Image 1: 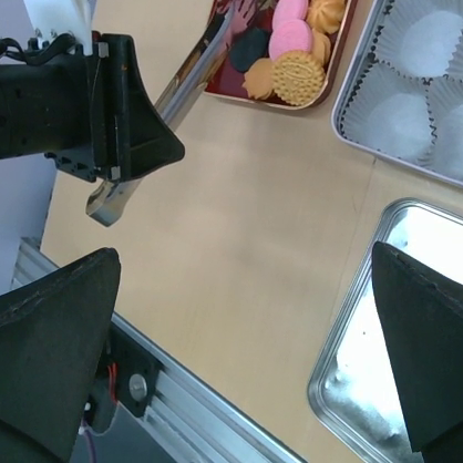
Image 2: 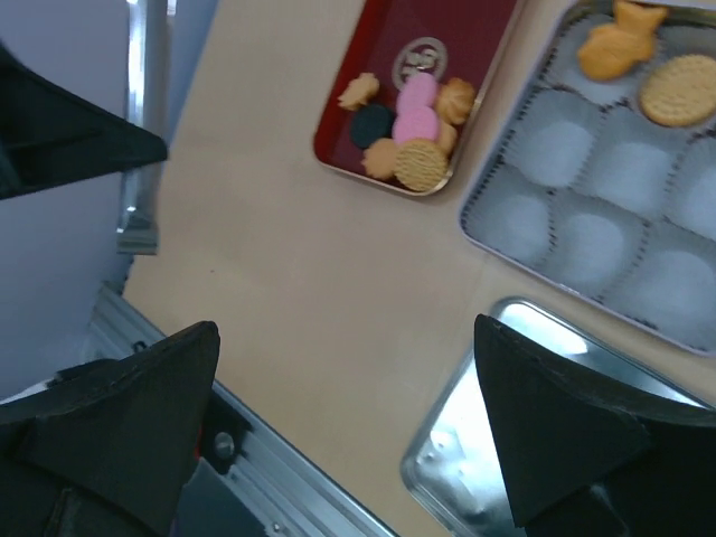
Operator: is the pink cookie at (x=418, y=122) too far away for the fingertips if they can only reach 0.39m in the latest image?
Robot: no
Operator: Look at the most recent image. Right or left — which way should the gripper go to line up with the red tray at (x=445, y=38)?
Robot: right
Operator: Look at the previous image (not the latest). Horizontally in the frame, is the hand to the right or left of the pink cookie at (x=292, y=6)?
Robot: left
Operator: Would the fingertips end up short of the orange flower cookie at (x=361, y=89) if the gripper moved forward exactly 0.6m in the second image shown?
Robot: no
